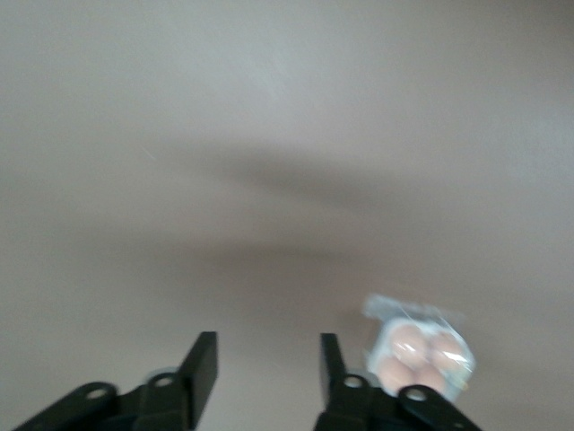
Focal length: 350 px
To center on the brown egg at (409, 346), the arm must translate right.
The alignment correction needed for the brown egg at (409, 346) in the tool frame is 15.3 cm right and 11.0 cm down.
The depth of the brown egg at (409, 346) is 41.3 cm.
